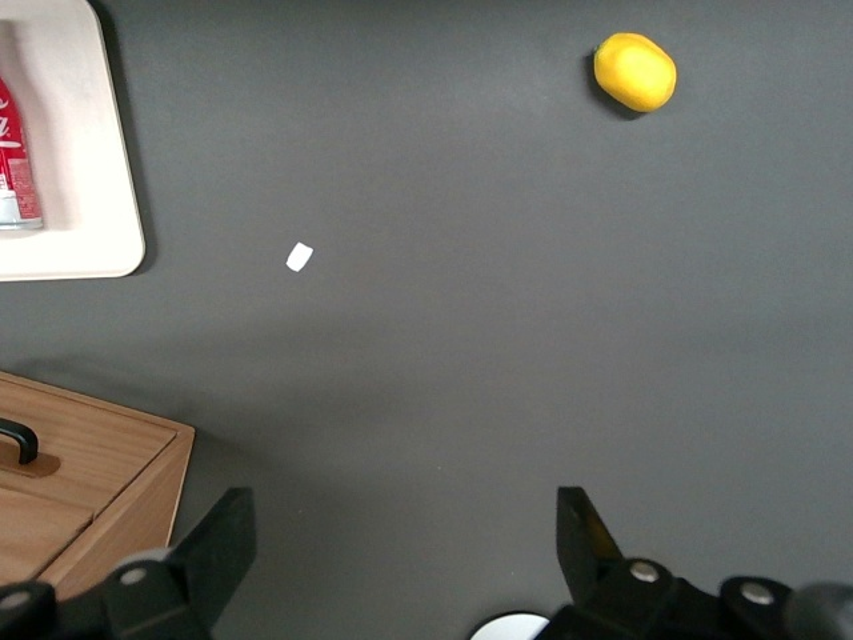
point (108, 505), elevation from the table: 142 millimetres
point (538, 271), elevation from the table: 0 millimetres
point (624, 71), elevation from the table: 41 millimetres
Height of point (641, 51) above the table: 41 millimetres
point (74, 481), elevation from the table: 127 millimetres
